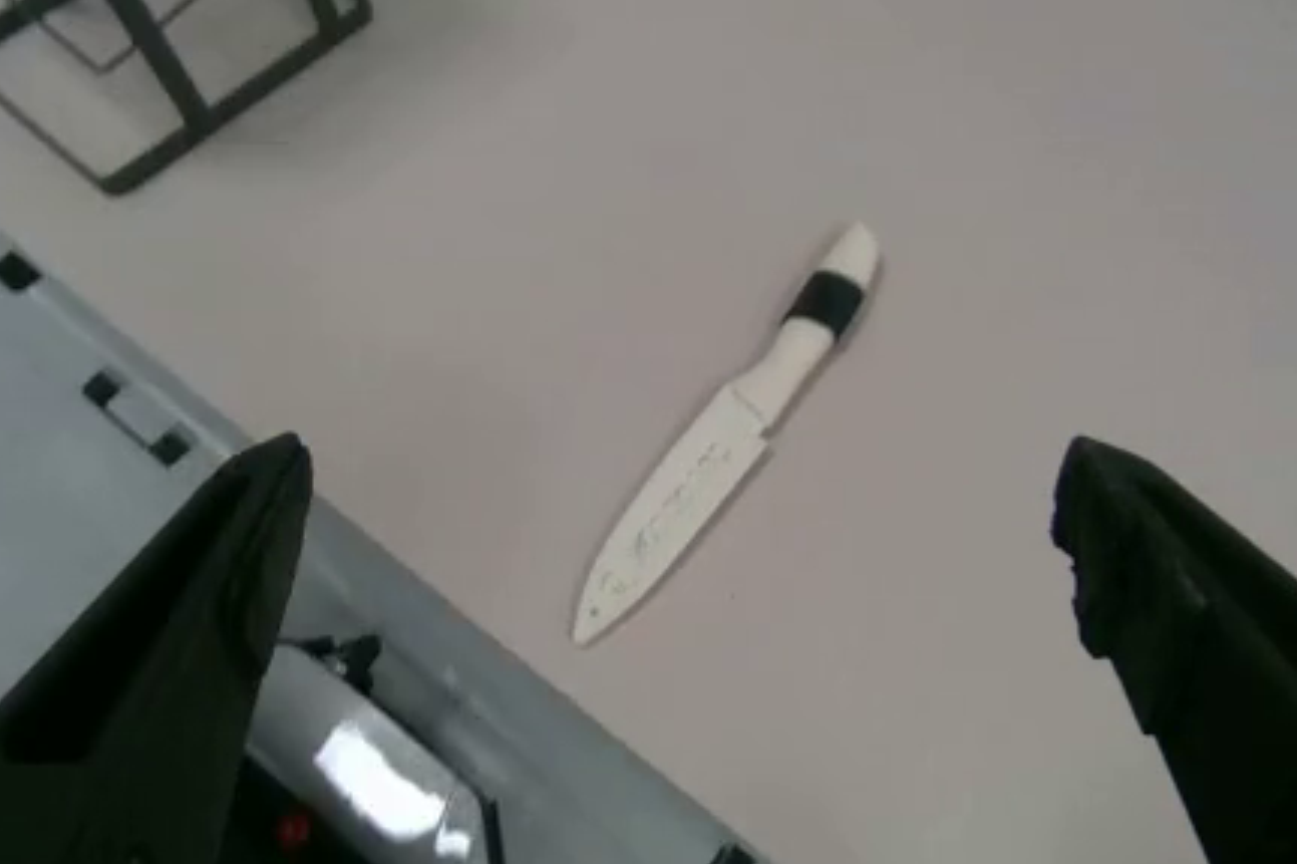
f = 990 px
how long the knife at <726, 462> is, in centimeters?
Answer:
18 cm, roughly.
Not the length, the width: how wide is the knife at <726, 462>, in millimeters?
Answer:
Roughly 25 mm.
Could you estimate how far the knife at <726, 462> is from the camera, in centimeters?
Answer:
Close to 33 cm.
